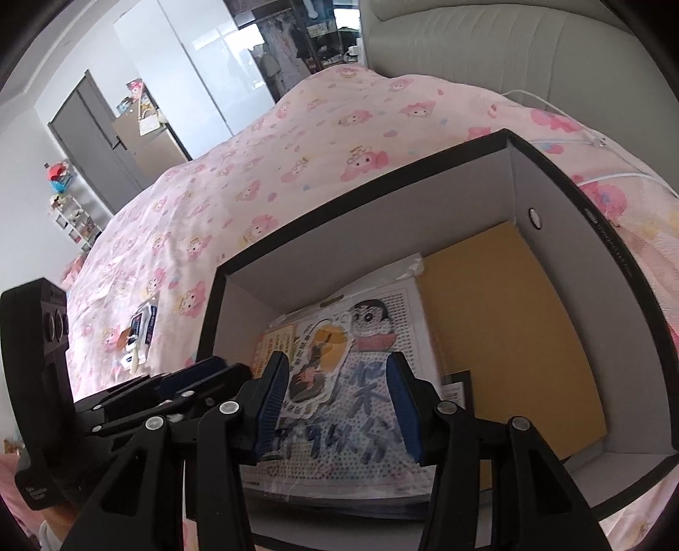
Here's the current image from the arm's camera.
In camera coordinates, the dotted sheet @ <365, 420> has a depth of 154 mm.
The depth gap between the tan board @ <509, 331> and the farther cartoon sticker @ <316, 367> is 41 mm.
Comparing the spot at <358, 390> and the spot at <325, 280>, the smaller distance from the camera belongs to the spot at <358, 390>.
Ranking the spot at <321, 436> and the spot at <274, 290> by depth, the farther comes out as the spot at <274, 290>.
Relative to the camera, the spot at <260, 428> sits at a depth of 72 mm.
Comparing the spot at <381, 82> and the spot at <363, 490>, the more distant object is the spot at <381, 82>.
